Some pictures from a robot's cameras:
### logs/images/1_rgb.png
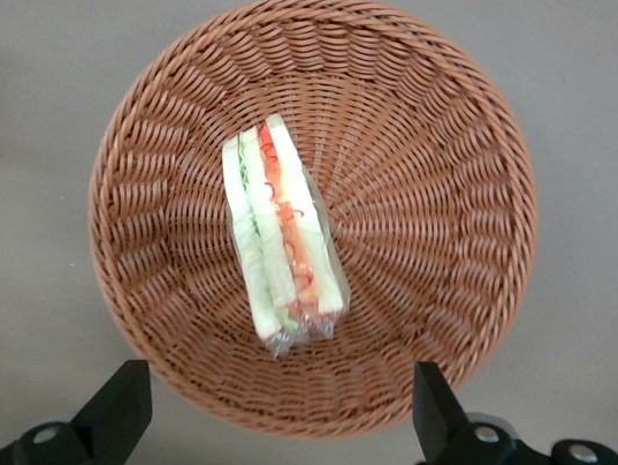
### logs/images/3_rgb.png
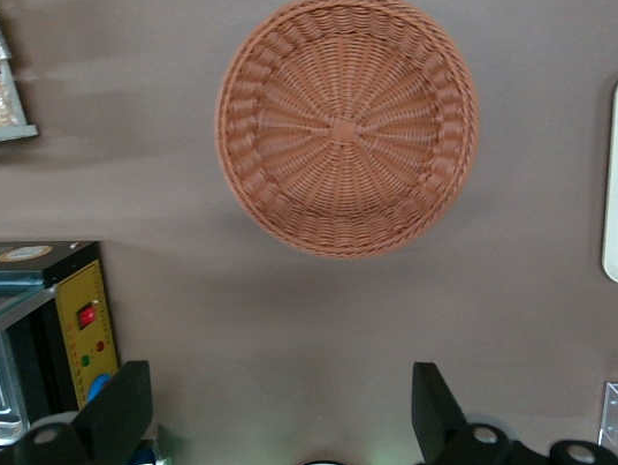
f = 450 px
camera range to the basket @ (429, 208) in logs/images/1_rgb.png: 12.9 inches
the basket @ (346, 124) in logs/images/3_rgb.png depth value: 21.1 inches
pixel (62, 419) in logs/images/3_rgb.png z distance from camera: 18.4 inches
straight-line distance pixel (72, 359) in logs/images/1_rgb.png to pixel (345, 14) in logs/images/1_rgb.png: 13.0 inches
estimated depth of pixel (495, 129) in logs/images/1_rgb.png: 10.8 inches
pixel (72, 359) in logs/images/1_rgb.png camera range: 14.4 inches
